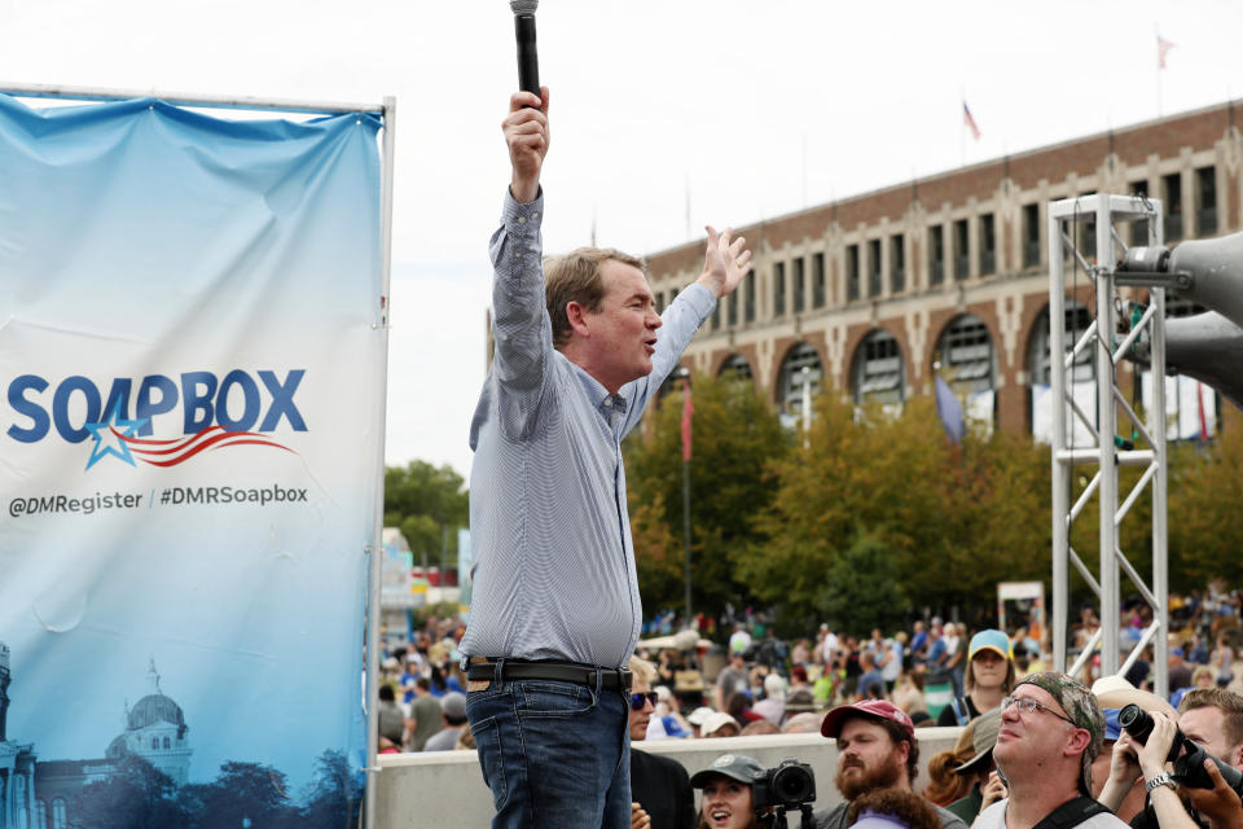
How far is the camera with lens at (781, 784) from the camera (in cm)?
460.2
